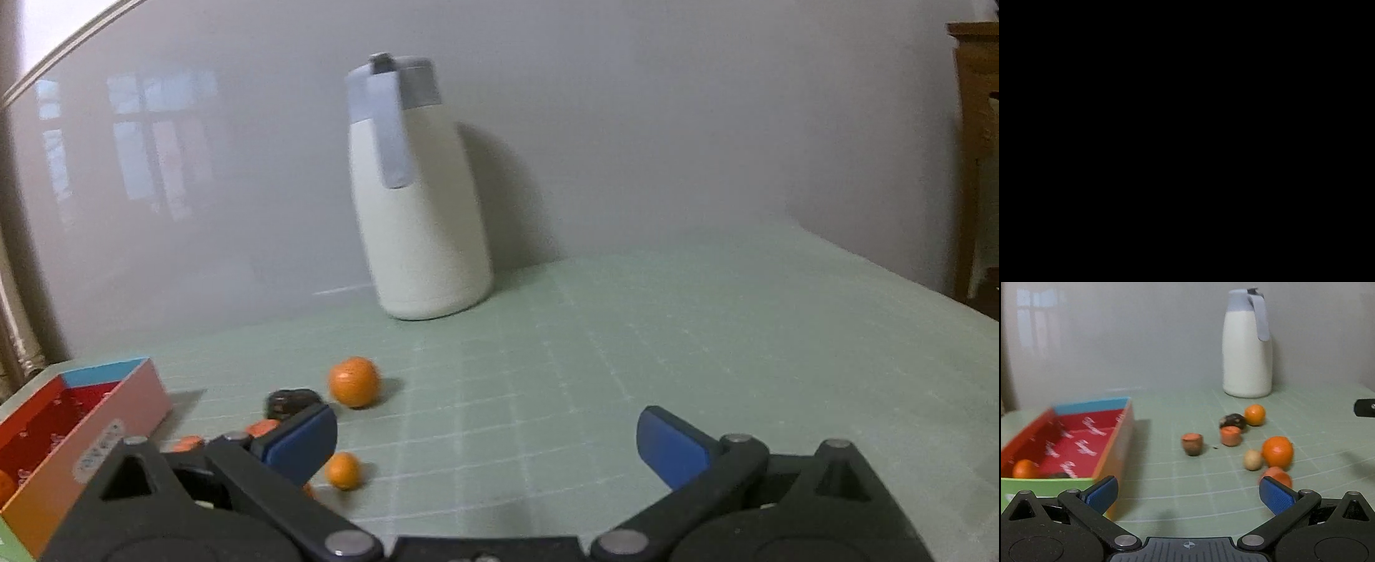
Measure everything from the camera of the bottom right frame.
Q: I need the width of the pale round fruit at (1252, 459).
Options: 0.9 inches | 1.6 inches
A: 0.9 inches
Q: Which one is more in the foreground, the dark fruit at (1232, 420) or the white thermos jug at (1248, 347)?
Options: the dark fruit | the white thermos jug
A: the dark fruit
